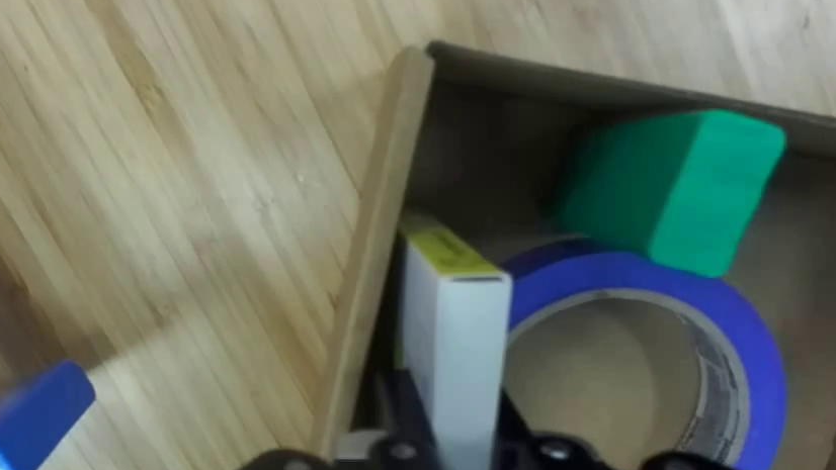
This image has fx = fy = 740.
Q1. Scanning this photo from bottom to top, which do you reach first, the blue tape roll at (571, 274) or the green block at (669, 173)?
A1. the blue tape roll

Q2. Relative to the green block at (669, 173), is the camera's pointing error a leftward one?
A2. yes

Q3. If an object sitting exactly at the photo's centre swapped places with the blue tape roll, which way would the blue tape roll move, left or right?
A3. left

